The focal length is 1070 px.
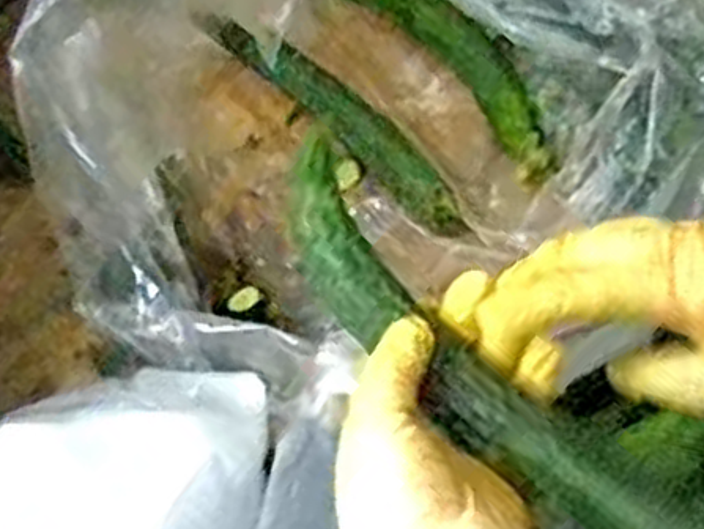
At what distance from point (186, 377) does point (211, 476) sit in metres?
0.122

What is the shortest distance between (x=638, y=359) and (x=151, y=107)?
49.6 centimetres

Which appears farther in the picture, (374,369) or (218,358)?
(218,358)

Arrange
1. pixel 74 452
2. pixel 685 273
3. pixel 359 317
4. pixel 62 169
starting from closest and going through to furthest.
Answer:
pixel 685 273 → pixel 359 317 → pixel 74 452 → pixel 62 169

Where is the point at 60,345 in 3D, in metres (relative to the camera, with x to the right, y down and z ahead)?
(-0.207, 0.058, 0.766)

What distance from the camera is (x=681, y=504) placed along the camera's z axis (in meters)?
0.396

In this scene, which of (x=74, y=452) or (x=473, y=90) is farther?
(x=473, y=90)

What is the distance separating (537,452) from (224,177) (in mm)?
458

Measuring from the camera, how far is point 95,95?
788 mm

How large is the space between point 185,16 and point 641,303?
556 millimetres

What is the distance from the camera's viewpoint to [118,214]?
2.443ft

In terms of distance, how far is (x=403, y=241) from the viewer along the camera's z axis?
771mm

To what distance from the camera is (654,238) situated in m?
0.425

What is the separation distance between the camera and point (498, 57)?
0.807 metres

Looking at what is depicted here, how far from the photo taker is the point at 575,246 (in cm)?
44.6

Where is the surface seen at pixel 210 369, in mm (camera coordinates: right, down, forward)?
(-100, 74, 759)

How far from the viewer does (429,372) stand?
1.415ft

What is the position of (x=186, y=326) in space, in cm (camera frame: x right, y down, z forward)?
(-11.6, 4.4, 75.4)

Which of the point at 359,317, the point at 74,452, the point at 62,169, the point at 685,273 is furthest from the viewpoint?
the point at 62,169

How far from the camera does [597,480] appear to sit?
15.57 inches

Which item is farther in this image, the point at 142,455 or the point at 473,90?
the point at 473,90

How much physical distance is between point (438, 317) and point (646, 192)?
301mm

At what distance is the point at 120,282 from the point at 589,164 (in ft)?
1.097
